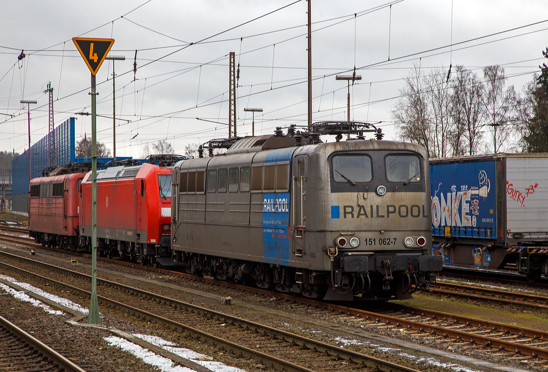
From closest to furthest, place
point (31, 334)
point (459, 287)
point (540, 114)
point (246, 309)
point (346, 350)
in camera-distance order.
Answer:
point (346, 350) → point (31, 334) → point (246, 309) → point (459, 287) → point (540, 114)

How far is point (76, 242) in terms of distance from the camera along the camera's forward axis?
30.9m

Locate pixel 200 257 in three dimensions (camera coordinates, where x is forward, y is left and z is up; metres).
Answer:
(18.05, 2.19, -2.12)

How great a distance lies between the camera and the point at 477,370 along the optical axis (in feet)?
25.0

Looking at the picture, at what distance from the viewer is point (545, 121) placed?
1695 inches

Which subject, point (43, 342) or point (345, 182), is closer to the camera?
point (43, 342)

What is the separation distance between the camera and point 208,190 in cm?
1655

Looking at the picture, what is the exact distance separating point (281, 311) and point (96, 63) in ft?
19.9

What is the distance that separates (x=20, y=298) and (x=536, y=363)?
11988 mm

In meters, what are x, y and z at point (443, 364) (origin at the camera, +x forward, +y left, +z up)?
(7.93, -2.22, -2.33)

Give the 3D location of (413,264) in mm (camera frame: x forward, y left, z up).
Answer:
(11844, -2729, -1536)

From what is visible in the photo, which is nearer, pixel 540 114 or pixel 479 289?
pixel 479 289

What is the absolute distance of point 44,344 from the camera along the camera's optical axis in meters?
9.12

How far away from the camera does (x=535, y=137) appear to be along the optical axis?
43.1 meters

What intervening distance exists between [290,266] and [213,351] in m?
3.94

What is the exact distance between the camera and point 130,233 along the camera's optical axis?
23.0 meters

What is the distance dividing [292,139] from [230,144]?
392 cm

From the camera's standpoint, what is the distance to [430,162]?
19812 millimetres

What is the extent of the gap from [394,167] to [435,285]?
508 centimetres

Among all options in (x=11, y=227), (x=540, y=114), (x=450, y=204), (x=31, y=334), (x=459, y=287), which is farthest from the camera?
(x=11, y=227)

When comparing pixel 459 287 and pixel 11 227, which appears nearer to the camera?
pixel 459 287

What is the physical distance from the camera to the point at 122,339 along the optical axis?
384 inches

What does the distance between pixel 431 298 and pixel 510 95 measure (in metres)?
35.0
